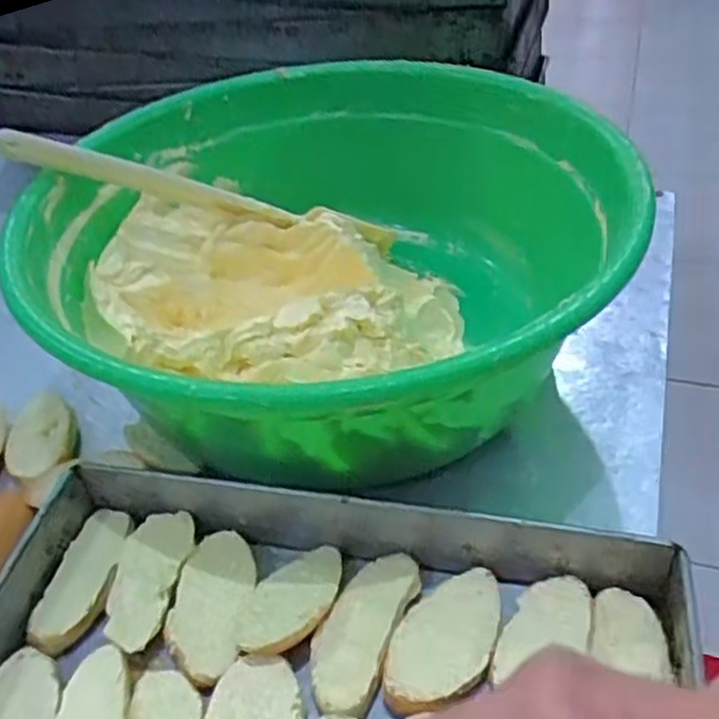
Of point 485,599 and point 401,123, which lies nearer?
point 485,599

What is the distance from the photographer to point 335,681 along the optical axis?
389 millimetres

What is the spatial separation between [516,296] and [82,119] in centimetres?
61.8

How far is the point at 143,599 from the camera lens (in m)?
0.427

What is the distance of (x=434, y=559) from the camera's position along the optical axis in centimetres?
44.4

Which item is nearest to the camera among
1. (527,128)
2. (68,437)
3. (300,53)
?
(68,437)

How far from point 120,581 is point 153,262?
0.252 m

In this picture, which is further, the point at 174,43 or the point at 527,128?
the point at 174,43

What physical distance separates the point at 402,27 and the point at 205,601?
0.600m

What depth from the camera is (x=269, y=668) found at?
39.4 centimetres

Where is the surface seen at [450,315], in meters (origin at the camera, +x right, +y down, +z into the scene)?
(0.074, -0.036, 0.616)

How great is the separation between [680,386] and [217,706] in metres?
1.287

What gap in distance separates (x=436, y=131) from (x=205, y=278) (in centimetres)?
24.8

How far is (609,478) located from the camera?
49.9 cm

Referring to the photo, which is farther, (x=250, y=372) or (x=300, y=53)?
(x=300, y=53)

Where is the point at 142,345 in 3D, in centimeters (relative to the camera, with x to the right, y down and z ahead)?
(-13.7, -0.9, 47.4)

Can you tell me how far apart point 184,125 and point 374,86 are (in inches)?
6.79

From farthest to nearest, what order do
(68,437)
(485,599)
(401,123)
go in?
1. (401,123)
2. (68,437)
3. (485,599)

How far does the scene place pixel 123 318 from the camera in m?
0.489

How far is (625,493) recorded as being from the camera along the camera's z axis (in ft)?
1.611

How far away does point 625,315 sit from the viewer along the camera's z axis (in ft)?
2.034

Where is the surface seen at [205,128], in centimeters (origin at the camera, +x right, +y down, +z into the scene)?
(-14.2, -21.4, 69.8)

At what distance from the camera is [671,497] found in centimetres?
145.1
